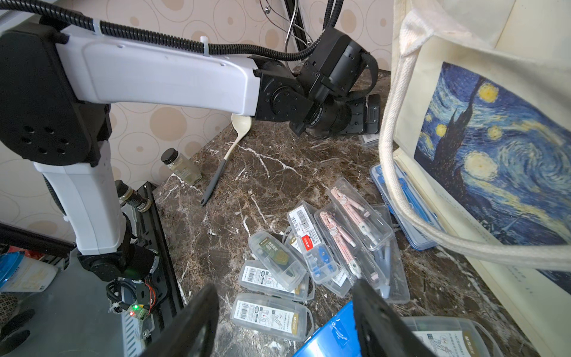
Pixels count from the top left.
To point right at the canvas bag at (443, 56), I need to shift 15.8 cm to the right and 10.0 cm up.
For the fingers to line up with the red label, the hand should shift 3.7 cm to the right.
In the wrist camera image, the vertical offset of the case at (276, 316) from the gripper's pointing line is 22.6 cm down.
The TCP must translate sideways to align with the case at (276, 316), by 1.4 cm to the left.
